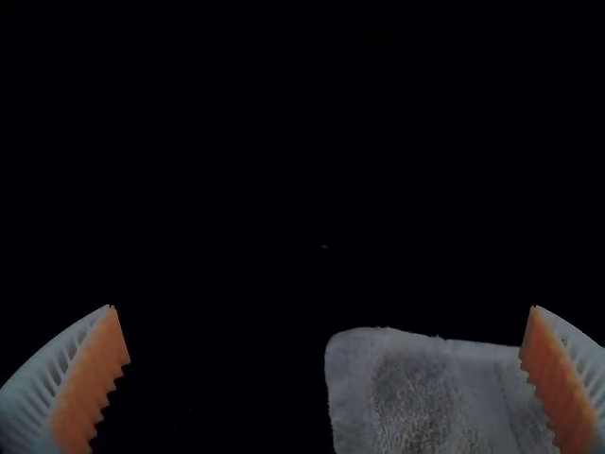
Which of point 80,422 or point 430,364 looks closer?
point 80,422

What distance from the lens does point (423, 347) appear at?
213 millimetres

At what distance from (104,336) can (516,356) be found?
0.186 m

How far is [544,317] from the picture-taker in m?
0.116

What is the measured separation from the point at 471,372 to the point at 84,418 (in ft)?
0.550

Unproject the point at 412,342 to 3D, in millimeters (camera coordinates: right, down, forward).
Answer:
(35, 45, 214)

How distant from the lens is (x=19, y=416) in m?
0.079

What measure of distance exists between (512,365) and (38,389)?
0.661ft

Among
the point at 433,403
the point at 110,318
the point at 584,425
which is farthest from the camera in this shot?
the point at 433,403

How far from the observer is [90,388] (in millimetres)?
99

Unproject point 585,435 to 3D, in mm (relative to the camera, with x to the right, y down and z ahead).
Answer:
(51, 40, 85)

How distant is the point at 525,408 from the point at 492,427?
0.029 m

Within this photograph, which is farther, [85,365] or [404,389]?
[404,389]

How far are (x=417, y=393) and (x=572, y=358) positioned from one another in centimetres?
9.1

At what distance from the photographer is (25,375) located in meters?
0.088

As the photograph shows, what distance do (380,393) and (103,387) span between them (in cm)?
10.8

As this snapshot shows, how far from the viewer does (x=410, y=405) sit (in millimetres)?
178

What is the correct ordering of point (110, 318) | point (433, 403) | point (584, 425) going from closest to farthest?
1. point (584, 425)
2. point (110, 318)
3. point (433, 403)

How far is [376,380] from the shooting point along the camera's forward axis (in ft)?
0.622

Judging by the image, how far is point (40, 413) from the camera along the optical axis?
0.082 metres

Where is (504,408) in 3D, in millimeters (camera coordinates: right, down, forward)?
(76, 75, 206)

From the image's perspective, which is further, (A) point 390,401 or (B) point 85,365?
(A) point 390,401

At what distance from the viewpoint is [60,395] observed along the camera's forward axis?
8.7cm
